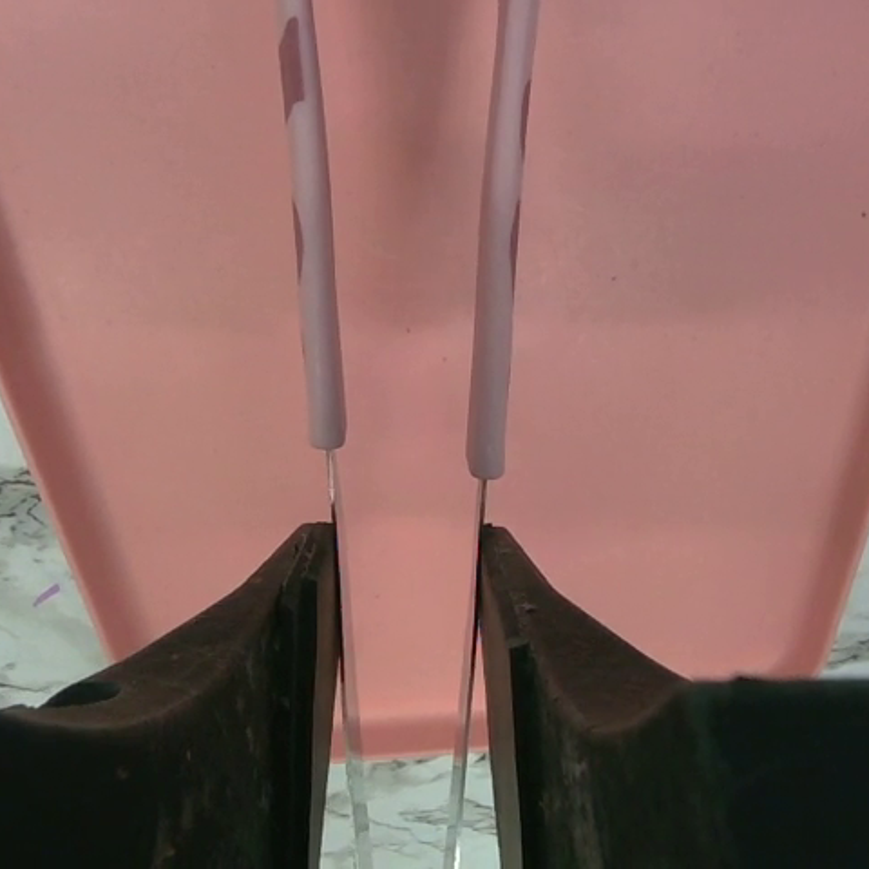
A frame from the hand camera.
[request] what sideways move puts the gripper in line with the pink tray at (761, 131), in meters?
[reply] right by 0.076
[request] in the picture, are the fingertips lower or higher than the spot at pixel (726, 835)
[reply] higher
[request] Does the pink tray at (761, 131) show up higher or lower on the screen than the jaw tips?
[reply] higher
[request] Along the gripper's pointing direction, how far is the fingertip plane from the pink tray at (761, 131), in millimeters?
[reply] 79
